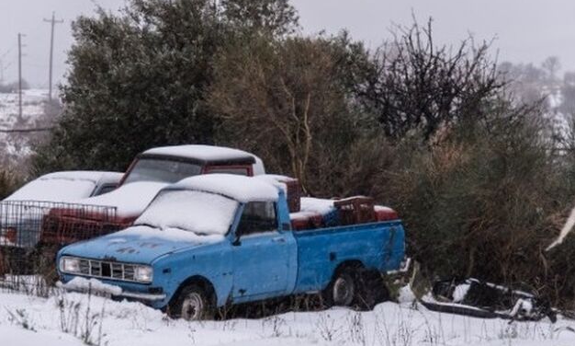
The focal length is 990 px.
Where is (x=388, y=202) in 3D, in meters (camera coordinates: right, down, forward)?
(1.92, 0.56, 18.71)

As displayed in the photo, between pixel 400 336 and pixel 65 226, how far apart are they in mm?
7257

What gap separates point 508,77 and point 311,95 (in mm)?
9466

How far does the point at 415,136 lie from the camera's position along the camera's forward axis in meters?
24.5

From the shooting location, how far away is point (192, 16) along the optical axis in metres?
27.8

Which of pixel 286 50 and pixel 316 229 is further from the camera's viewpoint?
pixel 286 50

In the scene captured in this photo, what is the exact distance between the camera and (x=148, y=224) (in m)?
12.5

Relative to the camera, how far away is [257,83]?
2243 cm

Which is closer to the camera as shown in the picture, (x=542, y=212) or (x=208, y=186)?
(x=208, y=186)

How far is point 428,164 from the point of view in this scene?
692 inches

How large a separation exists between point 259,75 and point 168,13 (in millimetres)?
6728

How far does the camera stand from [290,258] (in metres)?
12.6

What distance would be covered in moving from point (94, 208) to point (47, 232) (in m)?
0.77

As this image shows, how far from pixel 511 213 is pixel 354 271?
3055 mm

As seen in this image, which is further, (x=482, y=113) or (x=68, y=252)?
(x=482, y=113)

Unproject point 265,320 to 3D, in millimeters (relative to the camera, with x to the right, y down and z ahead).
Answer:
(-252, 1718, 11551)

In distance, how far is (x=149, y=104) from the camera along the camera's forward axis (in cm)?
2639

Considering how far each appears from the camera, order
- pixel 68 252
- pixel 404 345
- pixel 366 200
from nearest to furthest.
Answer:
pixel 404 345 → pixel 68 252 → pixel 366 200

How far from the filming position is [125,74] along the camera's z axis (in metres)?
26.4

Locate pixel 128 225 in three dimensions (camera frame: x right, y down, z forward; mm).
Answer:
(-2261, 750, 14113)

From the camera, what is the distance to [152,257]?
35.8 feet

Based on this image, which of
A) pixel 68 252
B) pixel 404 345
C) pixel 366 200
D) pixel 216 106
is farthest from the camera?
pixel 216 106

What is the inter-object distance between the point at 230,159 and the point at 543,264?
5.42 metres
